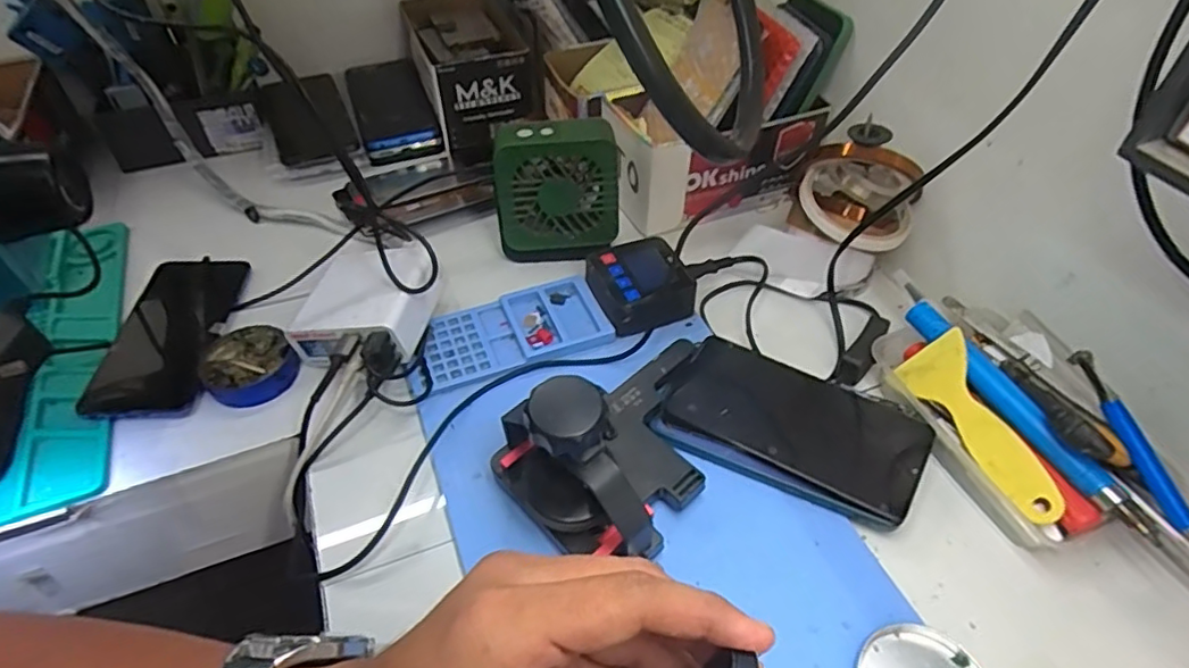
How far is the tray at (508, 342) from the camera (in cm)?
49.0
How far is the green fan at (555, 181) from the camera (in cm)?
53.7
